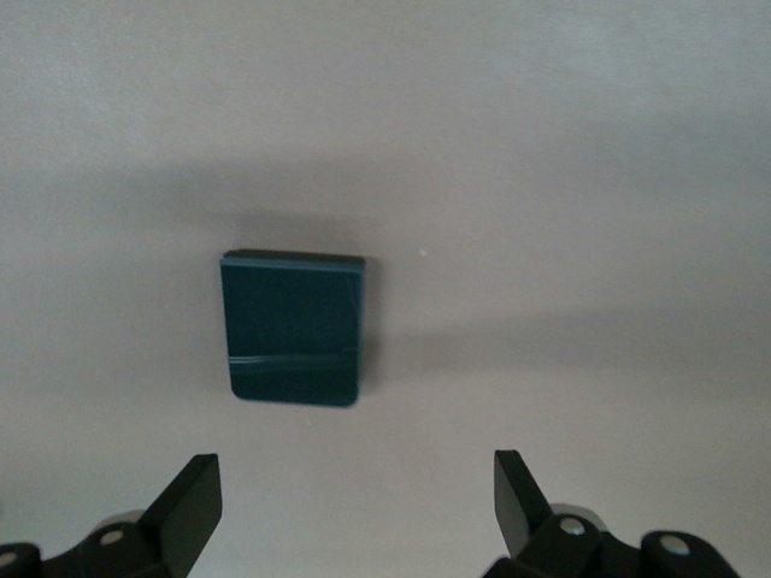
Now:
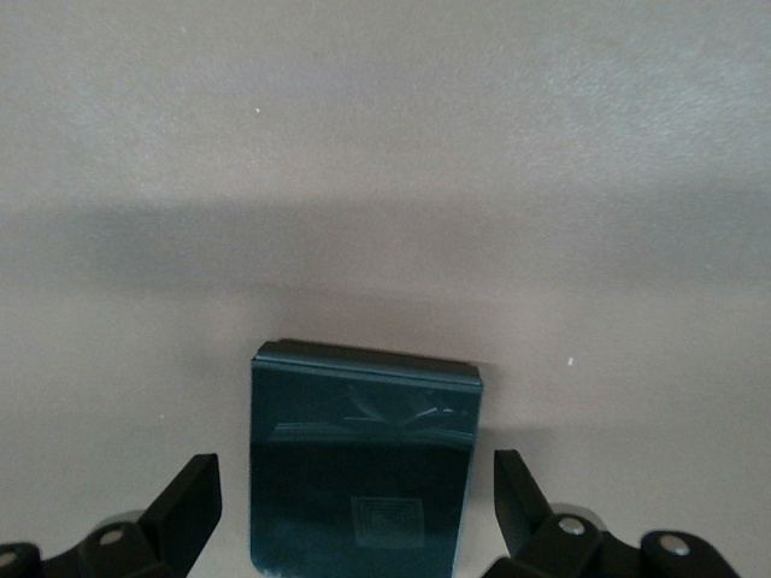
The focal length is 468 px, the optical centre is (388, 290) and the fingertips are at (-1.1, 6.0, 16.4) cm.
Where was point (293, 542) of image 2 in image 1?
[259, 379]
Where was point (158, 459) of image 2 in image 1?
[165, 333]
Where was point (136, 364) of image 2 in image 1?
[145, 271]
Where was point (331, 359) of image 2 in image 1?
[271, 259]
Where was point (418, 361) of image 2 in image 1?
[326, 257]
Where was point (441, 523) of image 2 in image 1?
[347, 357]
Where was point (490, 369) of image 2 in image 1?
[371, 259]
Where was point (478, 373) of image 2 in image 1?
[364, 262]
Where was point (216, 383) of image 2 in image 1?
[198, 279]
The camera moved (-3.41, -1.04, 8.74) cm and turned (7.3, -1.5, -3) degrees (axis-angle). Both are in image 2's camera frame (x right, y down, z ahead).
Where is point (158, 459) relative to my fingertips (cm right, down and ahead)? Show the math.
Same point in image 1: (165, 333)
Lens distortion: small
With the camera's turn undone = (165, 333) rotated by (-7.3, 1.5, 3) degrees = (172, 382)
Parallax in y = 382 - 459 = -77 px
Pixels from centre = 382 - 290 = 92 px
Depth = (focal length × move down - pixels from centre × move ahead) / parallax = (468 × (-1.04) - 92 × 8.74) / (-77) = (-486.72 - 804.08) / (-77) = -1290.8 / (-77) = 16.8 cm
Right of the camera = (x - centre x) × depth / focal length = (158 - 388) × 16.8 / 468 = -8.3 cm
Down from the camera = (y - centre y) × depth / focal length = (459 - 290) × 16.8 / 468 = 6.1 cm
From the fingertips = (right, down, depth) - fingertips = (-8.3, 6.1, 16.8) - (-1.1, 6.0, 16.4) = (-7.2, 0.1, 0.4) cm
Would the fingertips close on that exact spot? no
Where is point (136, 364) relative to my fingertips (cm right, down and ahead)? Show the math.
Same point in image 1: (145, 271)
Lens distortion: small
With the camera's turn undone = (145, 271) rotated by (-7.3, 1.5, 3) degrees = (160, 318)
Parallax in y = 318 - 364 = -46 px
Pixels from centre = 318 - 290 = 28 px
Depth = (focal length × move down - pixels from centre × move ahead) / parallax = (468 × (-1.04) - 28 × 8.74) / (-46) = (-486.72 - 244.72) / (-46) = -731.44 / (-46) = 15.9 cm
Right of the camera = (x - centre x) × depth / focal length = (136 - 388) × 15.9 / 468 = -8.6 cm
Down from the camera = (y - centre y) × depth / focal length = (364 - 290) × 15.9 / 468 = 2.5 cm
From the fingertips = (right, down, depth) - fingertips = (-8.6, 2.5, 15.9) - (-1.1, 6.0, 16.4) = (-7.5, -3.5, -0.5) cm
Would the fingertips close on that exact spot? no
